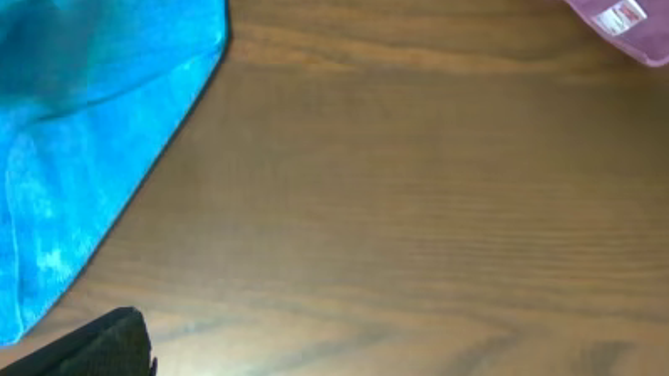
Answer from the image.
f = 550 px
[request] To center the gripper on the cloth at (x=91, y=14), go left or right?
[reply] Left
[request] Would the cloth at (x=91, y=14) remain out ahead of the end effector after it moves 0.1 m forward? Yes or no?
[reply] Yes
